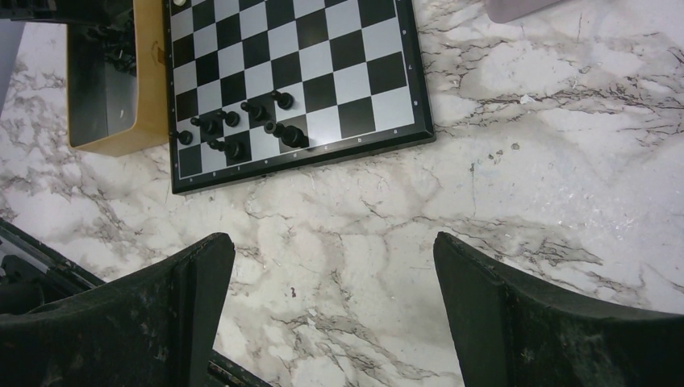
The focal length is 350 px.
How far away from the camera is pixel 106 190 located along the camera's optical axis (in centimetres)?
44.4

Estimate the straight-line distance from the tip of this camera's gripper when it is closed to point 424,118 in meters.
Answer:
0.170

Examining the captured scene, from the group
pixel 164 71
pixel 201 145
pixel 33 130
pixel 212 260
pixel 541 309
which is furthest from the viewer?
pixel 33 130

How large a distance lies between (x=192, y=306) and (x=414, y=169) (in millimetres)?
224

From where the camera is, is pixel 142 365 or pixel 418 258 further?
pixel 418 258

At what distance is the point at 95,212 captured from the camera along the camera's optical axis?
0.448m

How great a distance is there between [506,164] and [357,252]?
14.2 centimetres

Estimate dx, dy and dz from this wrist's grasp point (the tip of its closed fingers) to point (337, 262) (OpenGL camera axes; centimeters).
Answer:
(-0.1, -4.2, -16.9)

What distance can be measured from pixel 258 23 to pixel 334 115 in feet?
0.442

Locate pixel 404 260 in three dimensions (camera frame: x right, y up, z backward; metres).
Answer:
(0.051, -0.055, -0.295)

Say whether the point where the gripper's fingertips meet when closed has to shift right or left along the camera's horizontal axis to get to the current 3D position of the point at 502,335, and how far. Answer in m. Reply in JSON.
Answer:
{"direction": "right", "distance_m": 0.044}

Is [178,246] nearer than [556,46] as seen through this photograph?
No

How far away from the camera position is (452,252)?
124mm

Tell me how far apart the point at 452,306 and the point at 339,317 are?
0.206 metres

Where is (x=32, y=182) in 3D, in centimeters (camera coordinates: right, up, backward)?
(-45.5, 1.9, -50.5)

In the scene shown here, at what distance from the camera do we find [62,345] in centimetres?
6.0

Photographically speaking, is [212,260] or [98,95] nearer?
[212,260]

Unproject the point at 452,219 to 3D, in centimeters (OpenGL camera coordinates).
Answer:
(8.8, -1.9, -28.3)

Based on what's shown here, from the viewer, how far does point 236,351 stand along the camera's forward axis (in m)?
0.352

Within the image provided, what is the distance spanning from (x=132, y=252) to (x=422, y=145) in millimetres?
360

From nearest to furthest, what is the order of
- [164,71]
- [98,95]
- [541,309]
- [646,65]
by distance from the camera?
[541,309] < [646,65] < [164,71] < [98,95]

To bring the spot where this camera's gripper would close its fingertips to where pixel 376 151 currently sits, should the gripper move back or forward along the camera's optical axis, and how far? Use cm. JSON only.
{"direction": "forward", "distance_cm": 15.3}

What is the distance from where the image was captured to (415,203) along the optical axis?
0.296m

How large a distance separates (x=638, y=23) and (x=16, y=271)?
2.463ft

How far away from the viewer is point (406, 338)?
0.290 m

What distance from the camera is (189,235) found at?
0.386 metres

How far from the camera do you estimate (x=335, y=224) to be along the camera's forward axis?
1.056 feet
